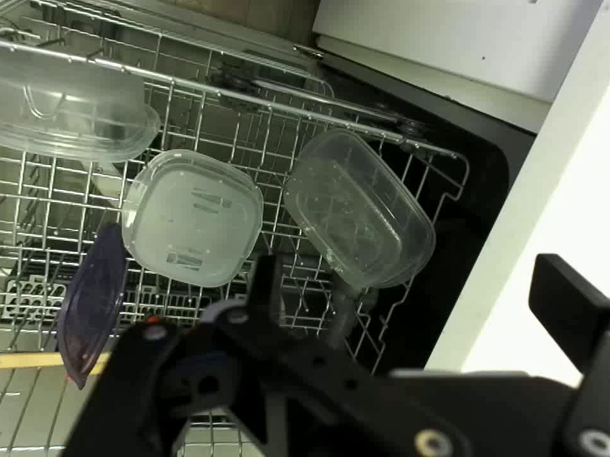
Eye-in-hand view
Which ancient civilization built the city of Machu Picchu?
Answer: The Inca
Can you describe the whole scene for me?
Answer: The camera looks down into a dishwasher with metal wire racks. Several clear or frosted plastic containers sit on the rack, along with a dark purple item on the left. Black gripper parts fill much of the bottom of the view, and white surfaces are visible on the right.
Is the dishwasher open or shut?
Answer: The dishwasher is open, with its wire rack pulled out.
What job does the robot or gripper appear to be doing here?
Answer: Loading or unloading a dishwasher
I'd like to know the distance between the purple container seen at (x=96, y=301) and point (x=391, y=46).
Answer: Approx. 50.8 centimetres.
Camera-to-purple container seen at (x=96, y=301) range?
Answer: Approx. 52.7 centimetres.
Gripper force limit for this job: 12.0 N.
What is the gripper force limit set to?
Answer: 12.0 N
